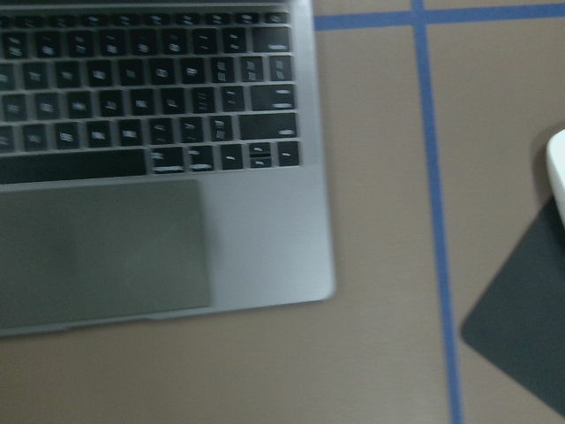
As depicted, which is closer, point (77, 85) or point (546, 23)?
point (77, 85)

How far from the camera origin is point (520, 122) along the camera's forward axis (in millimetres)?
309

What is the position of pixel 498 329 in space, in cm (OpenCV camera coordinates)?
(16.7, 9.0, 31.7)

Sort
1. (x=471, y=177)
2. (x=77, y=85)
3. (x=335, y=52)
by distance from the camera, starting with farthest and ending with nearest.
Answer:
(x=471, y=177)
(x=335, y=52)
(x=77, y=85)

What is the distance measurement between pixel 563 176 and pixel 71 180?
339mm

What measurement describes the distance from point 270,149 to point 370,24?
114 mm

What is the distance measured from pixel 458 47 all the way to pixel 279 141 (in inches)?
5.94

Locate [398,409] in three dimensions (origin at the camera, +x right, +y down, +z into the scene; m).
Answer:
(0.088, 0.148, 0.310)

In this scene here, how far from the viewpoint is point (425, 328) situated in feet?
1.013

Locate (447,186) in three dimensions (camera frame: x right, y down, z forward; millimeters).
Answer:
(122, -20, 304)

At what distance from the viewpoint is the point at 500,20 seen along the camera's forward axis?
0.988 feet

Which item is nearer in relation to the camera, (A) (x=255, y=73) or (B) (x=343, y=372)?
(A) (x=255, y=73)

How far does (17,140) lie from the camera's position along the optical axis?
0.835ft

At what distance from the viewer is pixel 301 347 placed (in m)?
0.296

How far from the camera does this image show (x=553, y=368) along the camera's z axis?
0.326m

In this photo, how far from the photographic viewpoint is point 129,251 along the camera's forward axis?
268 mm

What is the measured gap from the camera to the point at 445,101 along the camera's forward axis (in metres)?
0.299

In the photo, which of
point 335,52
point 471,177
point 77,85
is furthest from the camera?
point 471,177

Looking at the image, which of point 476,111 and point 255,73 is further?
point 476,111

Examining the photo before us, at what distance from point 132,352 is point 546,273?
0.314m

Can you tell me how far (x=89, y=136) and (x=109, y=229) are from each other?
6.0cm

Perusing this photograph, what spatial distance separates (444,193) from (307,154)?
10.9 cm

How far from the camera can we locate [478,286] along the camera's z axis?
1.026 ft
